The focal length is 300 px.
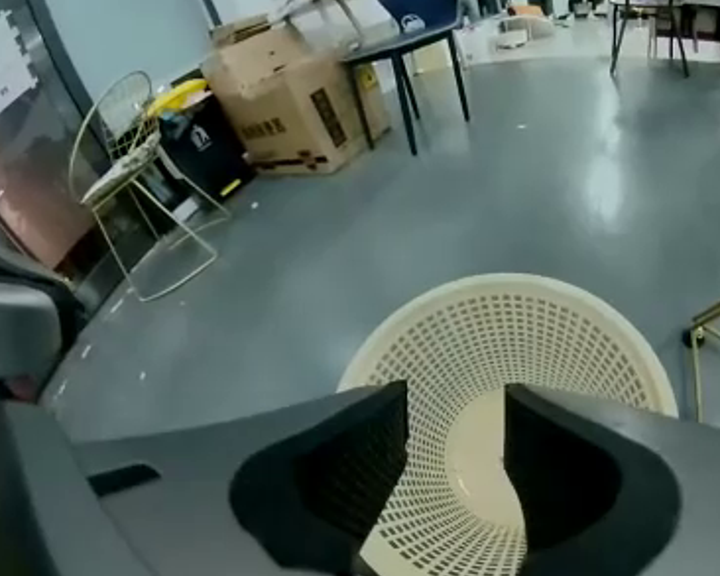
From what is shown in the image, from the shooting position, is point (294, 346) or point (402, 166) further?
point (402, 166)

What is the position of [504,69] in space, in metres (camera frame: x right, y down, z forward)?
(0.925, -1.521, 1.542)

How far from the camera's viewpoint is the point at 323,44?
51.60 inches

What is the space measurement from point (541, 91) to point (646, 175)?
3.031ft

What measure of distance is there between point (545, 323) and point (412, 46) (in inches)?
42.04

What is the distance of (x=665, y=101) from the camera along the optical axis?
0.647 metres

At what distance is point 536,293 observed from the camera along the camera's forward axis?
259 millimetres

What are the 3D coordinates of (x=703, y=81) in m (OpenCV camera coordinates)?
(1.655, -1.001, 0.592)

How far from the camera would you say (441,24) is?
2.967 ft

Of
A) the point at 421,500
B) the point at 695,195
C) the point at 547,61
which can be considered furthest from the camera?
the point at 547,61

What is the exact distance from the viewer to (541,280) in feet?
0.828

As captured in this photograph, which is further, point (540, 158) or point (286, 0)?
point (286, 0)

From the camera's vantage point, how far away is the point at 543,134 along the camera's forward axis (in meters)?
0.848

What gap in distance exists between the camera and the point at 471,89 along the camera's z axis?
4.761 feet

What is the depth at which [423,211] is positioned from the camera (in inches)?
33.49

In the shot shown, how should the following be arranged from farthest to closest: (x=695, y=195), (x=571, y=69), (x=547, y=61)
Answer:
(x=547, y=61) > (x=571, y=69) > (x=695, y=195)

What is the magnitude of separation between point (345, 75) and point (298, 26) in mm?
604

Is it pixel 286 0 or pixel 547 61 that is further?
pixel 547 61

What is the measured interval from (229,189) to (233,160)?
16.8 centimetres

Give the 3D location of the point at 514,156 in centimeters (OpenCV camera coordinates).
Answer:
(50.2, -43.9, 83.4)

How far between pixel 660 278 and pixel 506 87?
147.1 centimetres

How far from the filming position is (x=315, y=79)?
1071 mm

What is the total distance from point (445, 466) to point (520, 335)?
0.199 metres
